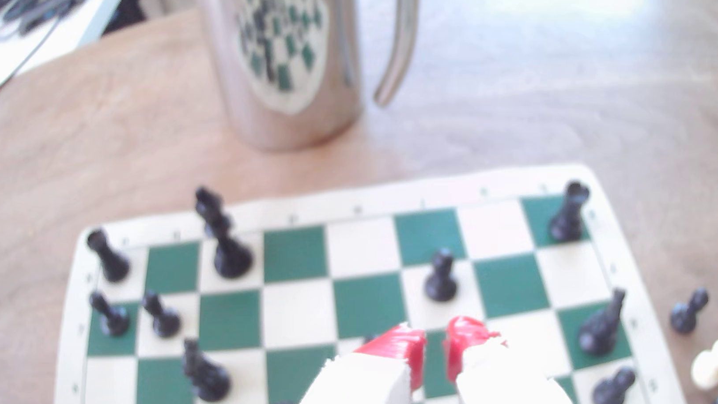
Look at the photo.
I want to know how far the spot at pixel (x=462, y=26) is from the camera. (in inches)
17.3 in
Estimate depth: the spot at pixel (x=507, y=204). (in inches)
12.3 in
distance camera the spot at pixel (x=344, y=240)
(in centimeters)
30.8 cm
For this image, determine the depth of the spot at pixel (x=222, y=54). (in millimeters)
306 mm
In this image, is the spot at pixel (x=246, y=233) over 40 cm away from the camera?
no
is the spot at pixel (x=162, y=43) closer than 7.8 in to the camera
no
